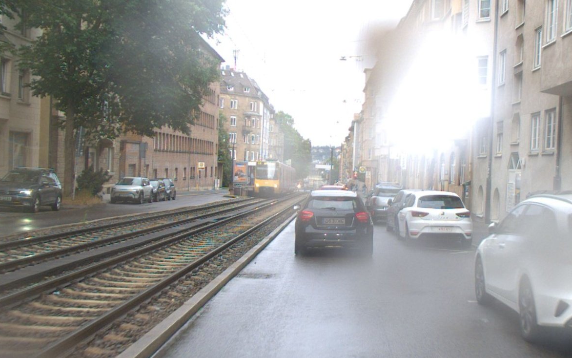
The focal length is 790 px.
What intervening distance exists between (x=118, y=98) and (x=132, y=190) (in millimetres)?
6801

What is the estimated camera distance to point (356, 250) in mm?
16788

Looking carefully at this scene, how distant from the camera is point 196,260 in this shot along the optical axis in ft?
54.8

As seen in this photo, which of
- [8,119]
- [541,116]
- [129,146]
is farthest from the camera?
[129,146]

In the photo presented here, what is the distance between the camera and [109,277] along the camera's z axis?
13.5 m

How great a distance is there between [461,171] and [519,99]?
1215 centimetres

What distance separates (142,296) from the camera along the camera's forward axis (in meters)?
10.4

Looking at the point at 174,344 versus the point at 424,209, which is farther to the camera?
the point at 424,209

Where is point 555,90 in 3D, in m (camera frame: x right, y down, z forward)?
(7.33, -2.32, 21.01)

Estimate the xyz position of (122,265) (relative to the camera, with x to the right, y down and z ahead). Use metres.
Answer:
(-3.05, 1.56, 15.04)

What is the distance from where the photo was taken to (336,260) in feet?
54.4

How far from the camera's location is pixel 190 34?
1503 inches

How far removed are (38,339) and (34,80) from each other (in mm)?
33134

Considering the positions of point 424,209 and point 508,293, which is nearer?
point 508,293

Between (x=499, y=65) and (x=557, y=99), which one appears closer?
(x=557, y=99)

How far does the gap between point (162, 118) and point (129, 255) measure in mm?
24950

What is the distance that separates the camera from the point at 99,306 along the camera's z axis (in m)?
10.7

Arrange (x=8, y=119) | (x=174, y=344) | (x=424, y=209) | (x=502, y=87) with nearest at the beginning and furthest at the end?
(x=174, y=344), (x=424, y=209), (x=502, y=87), (x=8, y=119)

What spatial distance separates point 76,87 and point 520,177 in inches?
836

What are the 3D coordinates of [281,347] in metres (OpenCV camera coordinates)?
(-0.04, 1.54, 7.58)

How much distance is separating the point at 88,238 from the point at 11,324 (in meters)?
12.4

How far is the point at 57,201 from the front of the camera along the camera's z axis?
114 feet

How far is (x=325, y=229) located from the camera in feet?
55.1
